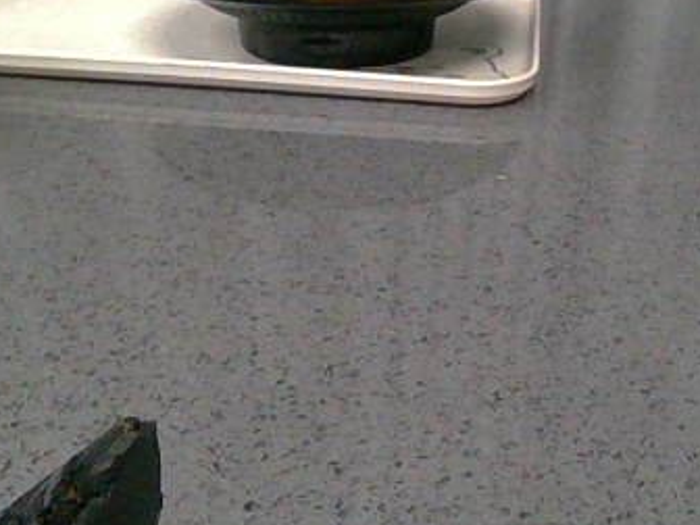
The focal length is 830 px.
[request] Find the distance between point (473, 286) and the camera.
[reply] Around 27.1 cm
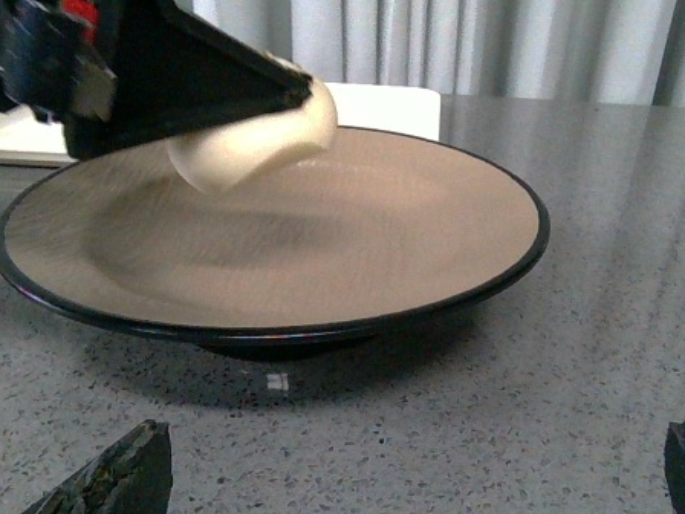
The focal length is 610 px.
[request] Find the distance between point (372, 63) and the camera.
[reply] Around 69.1 cm
